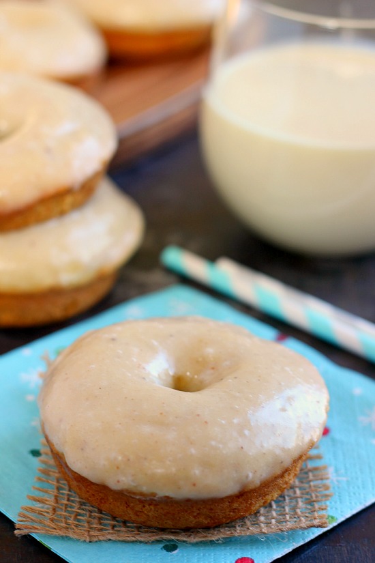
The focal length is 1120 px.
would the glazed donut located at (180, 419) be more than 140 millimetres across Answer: nope
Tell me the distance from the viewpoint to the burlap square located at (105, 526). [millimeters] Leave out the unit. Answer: 311
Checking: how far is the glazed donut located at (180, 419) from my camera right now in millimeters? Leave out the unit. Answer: 304
